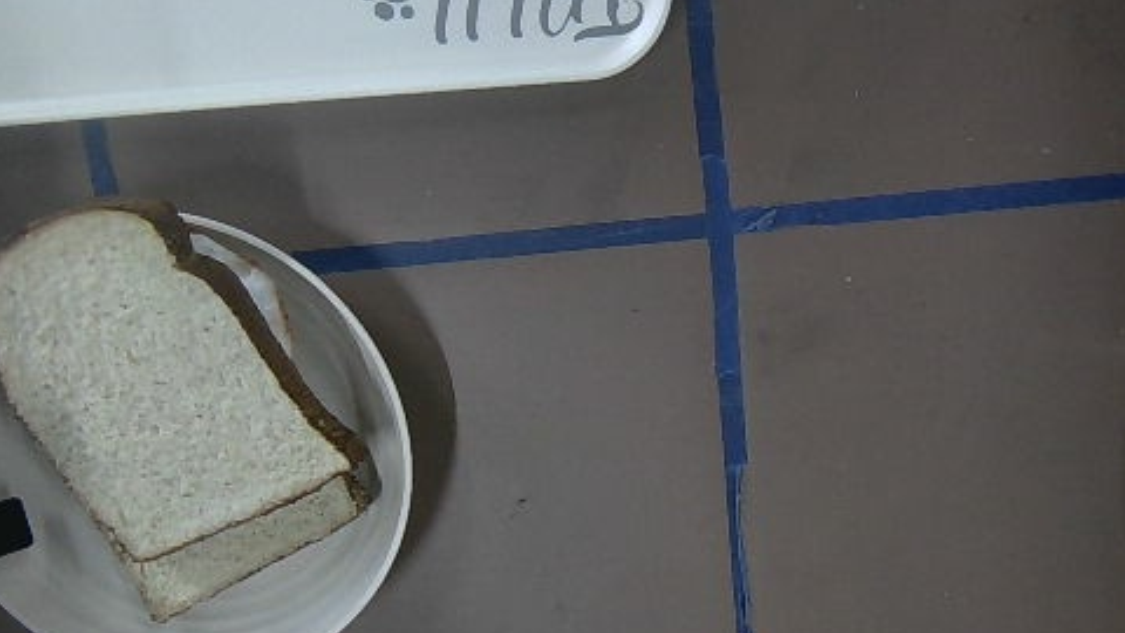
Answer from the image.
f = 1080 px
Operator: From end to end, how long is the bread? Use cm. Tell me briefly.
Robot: Probably 15.8 centimetres.
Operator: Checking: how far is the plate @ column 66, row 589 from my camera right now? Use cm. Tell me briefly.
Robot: Looks like 46.5 centimetres.
